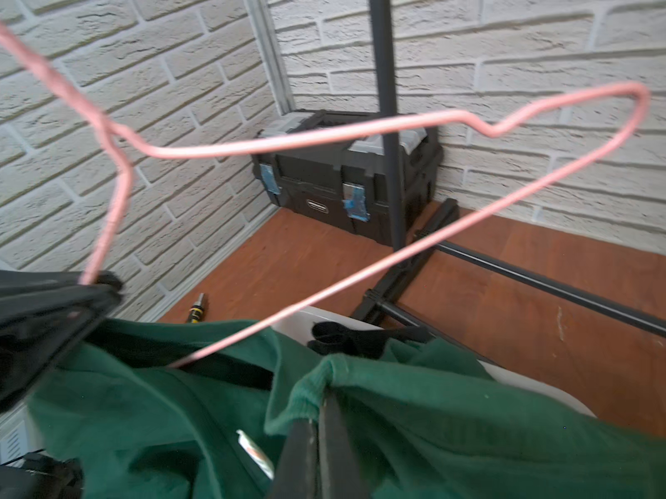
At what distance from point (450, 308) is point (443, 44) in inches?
16.39

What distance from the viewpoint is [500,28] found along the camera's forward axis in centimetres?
41.9

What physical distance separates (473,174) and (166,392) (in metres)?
0.599

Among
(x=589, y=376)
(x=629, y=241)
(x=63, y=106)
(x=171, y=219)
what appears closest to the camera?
(x=589, y=376)

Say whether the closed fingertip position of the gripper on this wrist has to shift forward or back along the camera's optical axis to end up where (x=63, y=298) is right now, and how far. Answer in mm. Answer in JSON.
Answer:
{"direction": "forward", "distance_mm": 37}

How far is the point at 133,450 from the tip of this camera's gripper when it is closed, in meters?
0.220

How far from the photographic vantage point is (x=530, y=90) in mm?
445

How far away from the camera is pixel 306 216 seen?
2.337 ft

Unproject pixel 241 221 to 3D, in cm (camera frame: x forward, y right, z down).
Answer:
(79.2, -26.7, -7.4)

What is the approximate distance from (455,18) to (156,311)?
824mm

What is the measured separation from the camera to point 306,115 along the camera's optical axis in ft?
2.258

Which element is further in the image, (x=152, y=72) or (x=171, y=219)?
(x=171, y=219)

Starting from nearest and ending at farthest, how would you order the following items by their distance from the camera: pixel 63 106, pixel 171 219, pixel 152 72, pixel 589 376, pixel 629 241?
pixel 589 376 < pixel 63 106 < pixel 629 241 < pixel 152 72 < pixel 171 219

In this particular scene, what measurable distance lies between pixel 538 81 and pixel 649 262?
0.311 meters

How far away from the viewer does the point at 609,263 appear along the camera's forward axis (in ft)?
1.539

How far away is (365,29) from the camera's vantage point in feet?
1.828

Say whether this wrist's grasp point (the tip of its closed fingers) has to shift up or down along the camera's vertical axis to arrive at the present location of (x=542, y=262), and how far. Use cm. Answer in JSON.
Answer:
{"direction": "up", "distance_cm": 2.9}

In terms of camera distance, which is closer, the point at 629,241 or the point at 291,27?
the point at 629,241

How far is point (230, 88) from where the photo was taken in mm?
663

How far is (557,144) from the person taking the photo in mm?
465

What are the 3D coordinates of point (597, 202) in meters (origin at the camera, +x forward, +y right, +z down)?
(0.480, 0.430, -0.072)

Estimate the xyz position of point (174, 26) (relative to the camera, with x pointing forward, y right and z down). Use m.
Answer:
(0.537, -0.317, -0.416)

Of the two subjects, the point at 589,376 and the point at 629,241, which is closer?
the point at 589,376

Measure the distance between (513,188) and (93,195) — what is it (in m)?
0.798

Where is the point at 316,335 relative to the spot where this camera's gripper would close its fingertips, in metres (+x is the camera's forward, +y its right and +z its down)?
(0.271, -0.019, 0.055)

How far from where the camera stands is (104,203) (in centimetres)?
52.9

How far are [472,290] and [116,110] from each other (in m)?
0.708
